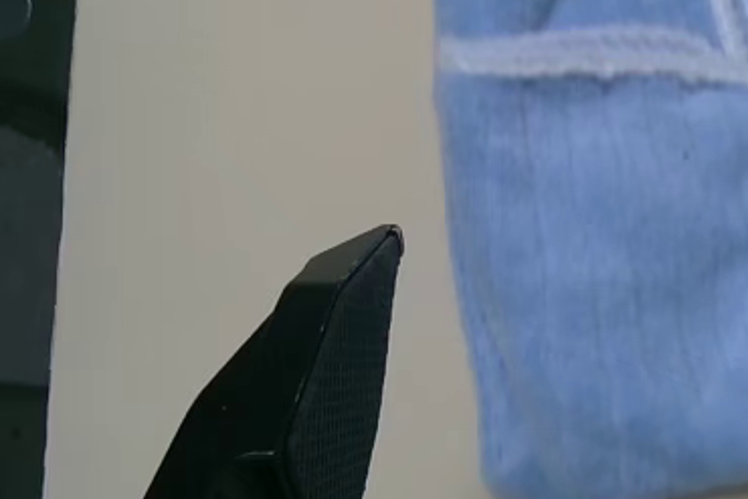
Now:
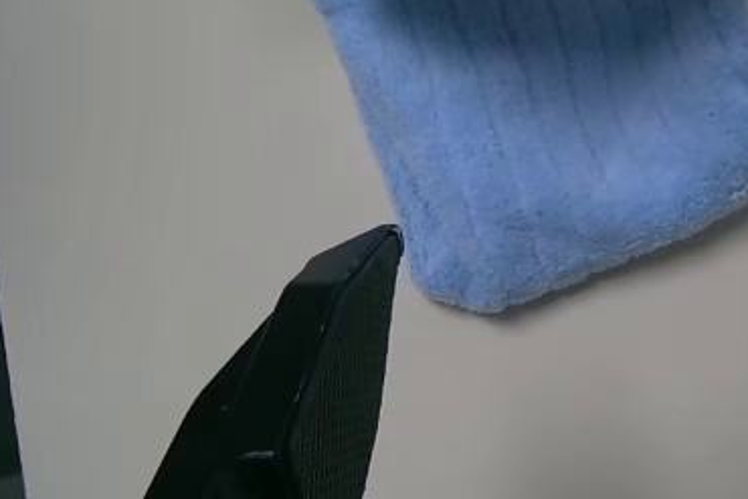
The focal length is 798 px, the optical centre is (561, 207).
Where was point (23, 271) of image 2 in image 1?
[85, 398]
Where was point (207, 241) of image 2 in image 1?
hidden
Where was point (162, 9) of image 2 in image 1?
[275, 150]
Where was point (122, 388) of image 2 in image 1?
out of view
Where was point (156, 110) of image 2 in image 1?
[250, 251]
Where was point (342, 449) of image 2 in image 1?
on the gripper
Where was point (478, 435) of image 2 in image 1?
out of view
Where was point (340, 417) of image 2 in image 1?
on the gripper
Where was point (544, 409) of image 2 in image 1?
out of view
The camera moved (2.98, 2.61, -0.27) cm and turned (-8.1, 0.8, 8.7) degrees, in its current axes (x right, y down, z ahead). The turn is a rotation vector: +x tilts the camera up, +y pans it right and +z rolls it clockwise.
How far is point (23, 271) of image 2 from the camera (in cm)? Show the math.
Same point in image 1: (85, 398)
Lens distortion: too large to triangulate
Depth ≈ 25.3 cm
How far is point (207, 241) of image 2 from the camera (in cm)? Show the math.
Same point in image 1: hidden, so can't triangulate
Depth ≈ 25.9 cm
